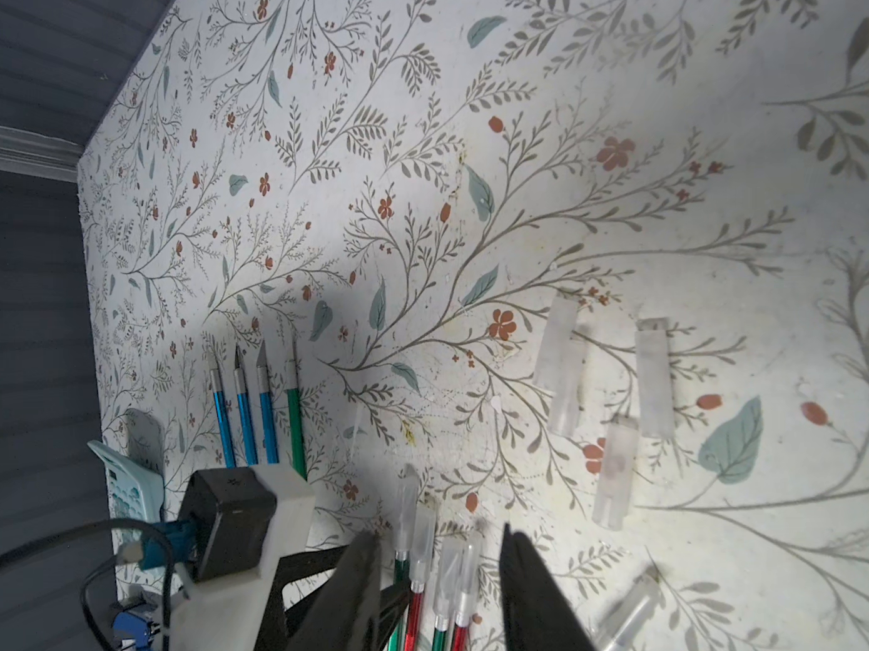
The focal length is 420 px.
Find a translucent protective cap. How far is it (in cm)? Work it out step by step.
Pixel: (423, 524)
Endpoints: (417, 582), (428, 506)
Span in the image = √((428 - 417)² + (582 - 506)²) = 77 px
Actual span ≈ 4.5 cm
Depth = focal length · actual span / span in the image = 420 · 4.5 / 77 = 24.5 cm
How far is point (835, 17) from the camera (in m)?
0.14
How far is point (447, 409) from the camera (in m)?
0.24
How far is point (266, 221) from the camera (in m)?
0.35
